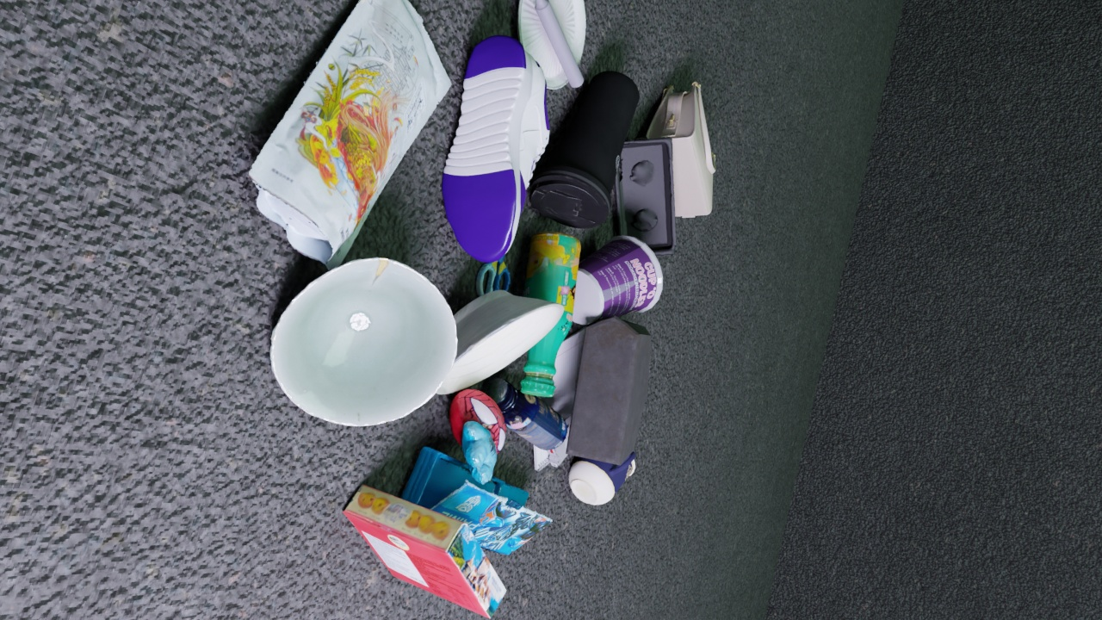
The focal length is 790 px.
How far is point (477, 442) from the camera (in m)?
0.907
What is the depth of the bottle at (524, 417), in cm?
106.0
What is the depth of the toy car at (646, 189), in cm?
125.1
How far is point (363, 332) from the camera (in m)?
0.725
